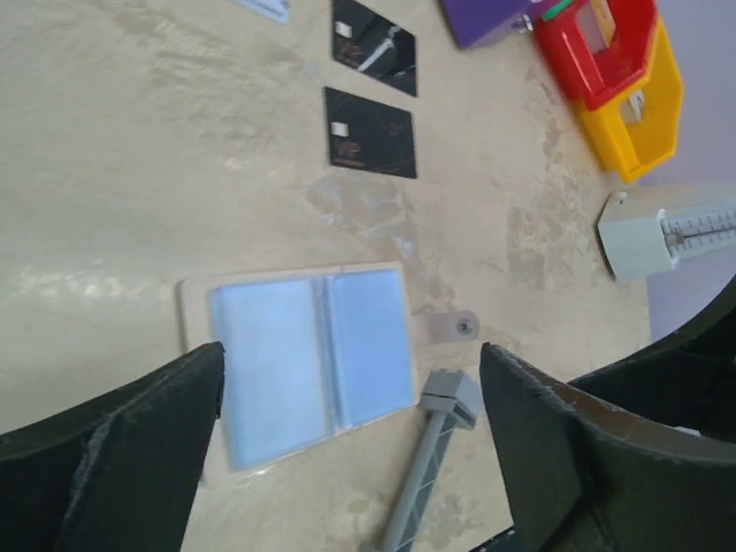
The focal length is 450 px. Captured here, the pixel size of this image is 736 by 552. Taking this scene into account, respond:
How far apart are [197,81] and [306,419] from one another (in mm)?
193

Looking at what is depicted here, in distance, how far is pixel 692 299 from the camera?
2.125 ft

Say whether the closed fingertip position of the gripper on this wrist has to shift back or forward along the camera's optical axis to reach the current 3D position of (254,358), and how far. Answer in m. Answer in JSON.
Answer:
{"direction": "forward", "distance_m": 0.090}

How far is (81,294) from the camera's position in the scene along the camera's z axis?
19.3 cm

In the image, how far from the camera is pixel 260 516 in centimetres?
24.0

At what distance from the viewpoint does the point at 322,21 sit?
0.296m

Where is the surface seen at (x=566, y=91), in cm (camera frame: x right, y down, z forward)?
(22.9, -22.6, 53.2)

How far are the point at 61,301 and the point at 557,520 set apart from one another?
20.0 centimetres

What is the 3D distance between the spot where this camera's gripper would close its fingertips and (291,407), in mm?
117

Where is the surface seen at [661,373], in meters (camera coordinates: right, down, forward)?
(0.162, 0.053, 0.251)

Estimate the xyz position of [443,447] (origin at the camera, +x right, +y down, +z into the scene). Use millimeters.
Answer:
(47, 117, 312)

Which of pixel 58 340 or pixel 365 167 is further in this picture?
pixel 365 167

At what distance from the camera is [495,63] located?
43.7 cm

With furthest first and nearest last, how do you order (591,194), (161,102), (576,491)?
(591,194)
(161,102)
(576,491)

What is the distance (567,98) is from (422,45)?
26.5 cm

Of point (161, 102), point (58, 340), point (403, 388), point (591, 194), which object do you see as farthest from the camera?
point (591, 194)

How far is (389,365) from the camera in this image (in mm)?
299

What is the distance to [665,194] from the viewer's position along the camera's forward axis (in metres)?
0.554

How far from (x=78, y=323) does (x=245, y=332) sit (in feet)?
0.248

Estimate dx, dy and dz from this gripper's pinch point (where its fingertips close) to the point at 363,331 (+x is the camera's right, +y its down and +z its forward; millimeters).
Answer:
(1, 9, 139)

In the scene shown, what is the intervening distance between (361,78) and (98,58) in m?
0.167

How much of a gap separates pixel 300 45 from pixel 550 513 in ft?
0.941

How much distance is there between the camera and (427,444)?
0.306 meters

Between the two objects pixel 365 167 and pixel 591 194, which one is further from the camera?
pixel 591 194

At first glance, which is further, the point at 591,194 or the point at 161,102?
the point at 591,194

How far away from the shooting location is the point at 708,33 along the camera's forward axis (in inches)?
25.45

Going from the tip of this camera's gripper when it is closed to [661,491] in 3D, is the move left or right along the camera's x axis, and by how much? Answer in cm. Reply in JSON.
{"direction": "right", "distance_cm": 4.5}
